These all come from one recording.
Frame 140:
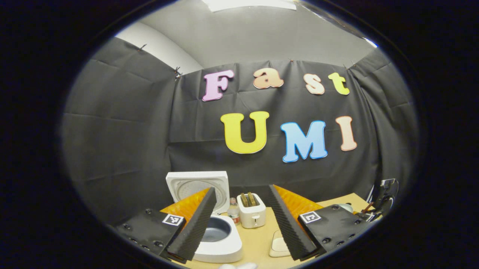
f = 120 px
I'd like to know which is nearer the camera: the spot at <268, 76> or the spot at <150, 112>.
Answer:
the spot at <150, 112>
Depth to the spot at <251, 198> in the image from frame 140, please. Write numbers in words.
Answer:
five hundred fifty-six millimetres
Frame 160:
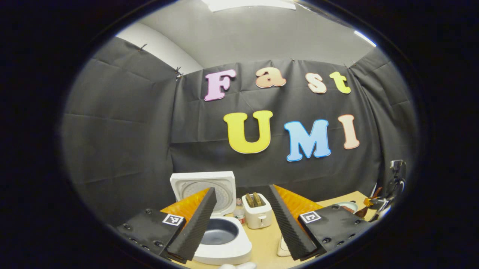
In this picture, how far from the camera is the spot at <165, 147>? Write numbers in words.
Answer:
eight hundred eighty-nine millimetres
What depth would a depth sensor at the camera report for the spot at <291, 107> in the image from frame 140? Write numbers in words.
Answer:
eight hundred thirty millimetres
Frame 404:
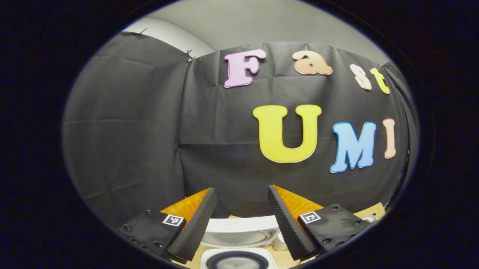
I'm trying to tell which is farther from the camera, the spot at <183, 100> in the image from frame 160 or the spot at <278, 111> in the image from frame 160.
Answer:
the spot at <183, 100> in the image from frame 160
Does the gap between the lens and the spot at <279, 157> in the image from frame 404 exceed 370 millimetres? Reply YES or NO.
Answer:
YES
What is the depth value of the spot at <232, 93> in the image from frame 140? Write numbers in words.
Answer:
nine hundred forty millimetres
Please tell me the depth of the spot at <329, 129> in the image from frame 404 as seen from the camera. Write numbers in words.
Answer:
five hundred two millimetres
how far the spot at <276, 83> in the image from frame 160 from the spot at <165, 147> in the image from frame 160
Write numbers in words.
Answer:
one thousand one hundred twenty-five millimetres
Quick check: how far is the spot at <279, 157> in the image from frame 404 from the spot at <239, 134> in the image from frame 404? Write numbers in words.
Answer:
two hundred fifty-seven millimetres
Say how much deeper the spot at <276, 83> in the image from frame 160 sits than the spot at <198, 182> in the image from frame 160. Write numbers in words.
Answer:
four hundred seventy-five millimetres
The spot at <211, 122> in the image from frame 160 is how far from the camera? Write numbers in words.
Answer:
nine hundred twenty-one millimetres
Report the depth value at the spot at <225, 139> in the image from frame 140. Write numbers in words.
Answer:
eight hundred eighty millimetres
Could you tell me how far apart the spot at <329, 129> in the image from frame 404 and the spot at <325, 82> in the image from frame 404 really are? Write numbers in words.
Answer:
three hundred twenty-three millimetres
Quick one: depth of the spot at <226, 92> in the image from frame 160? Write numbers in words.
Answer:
nine hundred forty-seven millimetres
